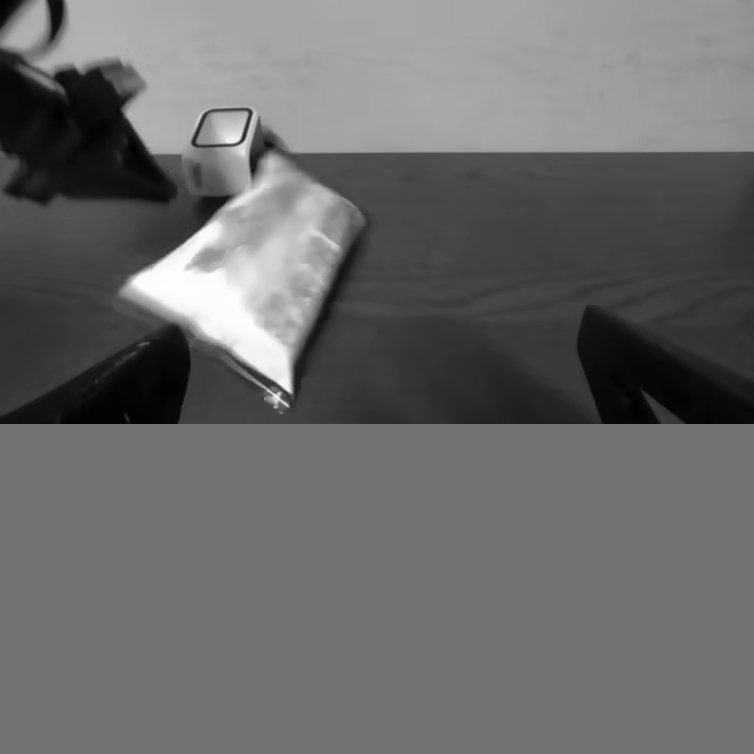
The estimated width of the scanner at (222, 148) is 4.0 inches.
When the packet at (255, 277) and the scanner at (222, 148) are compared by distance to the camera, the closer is the packet.
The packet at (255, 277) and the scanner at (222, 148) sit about 10.7 inches from each other.
